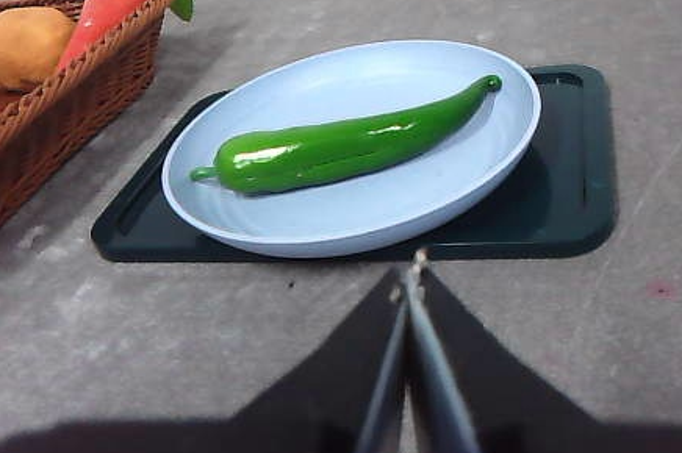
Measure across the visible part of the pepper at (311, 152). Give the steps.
Physical span ≈ 15.2 cm
Opposite edges: (196, 180), (472, 114)
Apparent span = sqrt((472 - 196)^2 + (180 - 114)^2) = 284 px
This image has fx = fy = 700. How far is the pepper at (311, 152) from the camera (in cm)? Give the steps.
Depth = focal length * physical span / apparent span = 700 * 15.2 / 284 = 37.5 cm
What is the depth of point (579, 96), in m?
0.406
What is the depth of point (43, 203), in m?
0.422
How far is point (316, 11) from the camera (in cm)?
60.5
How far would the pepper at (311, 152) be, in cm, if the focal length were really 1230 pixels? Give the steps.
Depth = focal length * physical span / apparent span = 1230 * 15.2 / 284 = 65.8 cm
